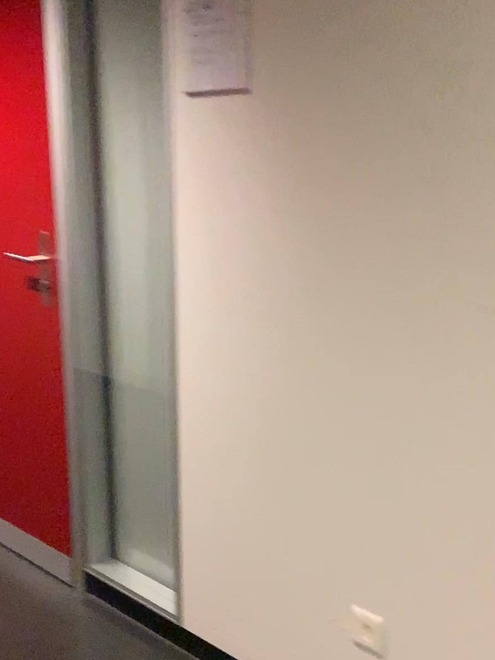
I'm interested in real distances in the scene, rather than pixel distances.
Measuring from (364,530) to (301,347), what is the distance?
42 centimetres

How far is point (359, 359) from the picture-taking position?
1.84m

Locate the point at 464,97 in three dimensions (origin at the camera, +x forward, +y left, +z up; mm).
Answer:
(1588, -380, 410)

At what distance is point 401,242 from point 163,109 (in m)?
0.89

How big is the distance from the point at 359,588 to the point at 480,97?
1051 millimetres

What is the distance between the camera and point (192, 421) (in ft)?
7.36

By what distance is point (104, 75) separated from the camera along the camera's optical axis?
2.46 m

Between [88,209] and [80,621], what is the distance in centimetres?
123

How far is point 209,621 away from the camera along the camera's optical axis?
2.35 metres

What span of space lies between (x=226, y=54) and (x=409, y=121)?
1.69ft

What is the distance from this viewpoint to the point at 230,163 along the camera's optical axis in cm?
203

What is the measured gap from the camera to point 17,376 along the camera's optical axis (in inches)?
113

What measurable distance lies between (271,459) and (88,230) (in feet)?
3.05

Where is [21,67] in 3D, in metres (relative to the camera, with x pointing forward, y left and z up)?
(2.59, 0.66, 0.76)

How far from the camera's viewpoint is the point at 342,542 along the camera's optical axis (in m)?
1.95

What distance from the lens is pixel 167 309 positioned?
96.5 inches

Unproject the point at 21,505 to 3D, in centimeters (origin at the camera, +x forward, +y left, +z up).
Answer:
(300, 77, -60)

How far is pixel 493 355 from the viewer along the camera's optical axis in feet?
5.31
